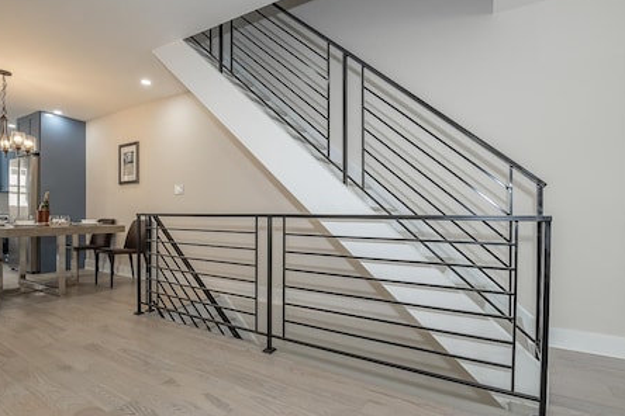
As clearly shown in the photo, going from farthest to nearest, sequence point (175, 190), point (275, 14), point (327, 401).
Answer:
point (175, 190) → point (275, 14) → point (327, 401)

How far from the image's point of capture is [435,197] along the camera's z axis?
8.70 feet

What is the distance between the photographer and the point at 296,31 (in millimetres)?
3426

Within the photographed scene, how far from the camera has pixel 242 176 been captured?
3.81 metres

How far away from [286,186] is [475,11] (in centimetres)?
196

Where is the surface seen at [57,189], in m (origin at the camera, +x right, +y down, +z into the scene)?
(-3.92, -0.28, 5.21)

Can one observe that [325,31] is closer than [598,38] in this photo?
No

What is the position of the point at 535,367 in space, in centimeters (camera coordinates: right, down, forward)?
(116, 83, 166)

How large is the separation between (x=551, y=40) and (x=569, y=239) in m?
1.39

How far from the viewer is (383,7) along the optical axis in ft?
9.67

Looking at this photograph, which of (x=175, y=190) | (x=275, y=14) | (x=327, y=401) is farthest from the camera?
(x=175, y=190)

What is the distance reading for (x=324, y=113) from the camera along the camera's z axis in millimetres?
3276

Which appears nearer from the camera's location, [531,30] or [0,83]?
[531,30]

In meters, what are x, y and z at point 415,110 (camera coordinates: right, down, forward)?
(0.85, -0.79, 2.74)

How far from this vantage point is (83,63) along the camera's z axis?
3524 millimetres

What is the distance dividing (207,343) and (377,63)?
2646 mm

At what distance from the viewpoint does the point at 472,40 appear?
258cm

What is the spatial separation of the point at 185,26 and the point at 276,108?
0.99 meters

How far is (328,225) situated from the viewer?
8.08ft

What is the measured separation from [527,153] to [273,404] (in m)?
2.32

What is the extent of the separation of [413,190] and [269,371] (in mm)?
1685

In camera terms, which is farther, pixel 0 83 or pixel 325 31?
pixel 0 83

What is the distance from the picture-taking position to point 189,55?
9.94 ft
